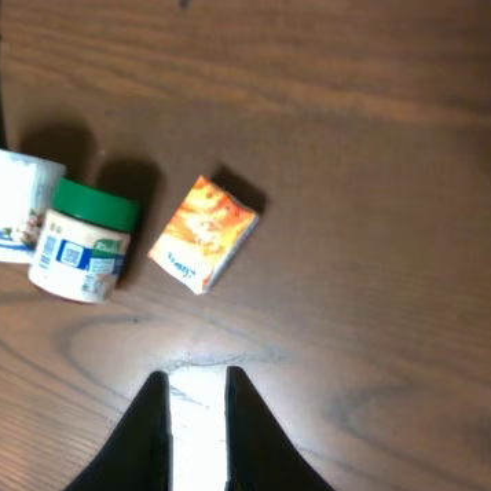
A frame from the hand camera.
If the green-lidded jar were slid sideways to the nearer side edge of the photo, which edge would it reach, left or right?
left
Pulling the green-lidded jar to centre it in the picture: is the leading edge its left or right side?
right
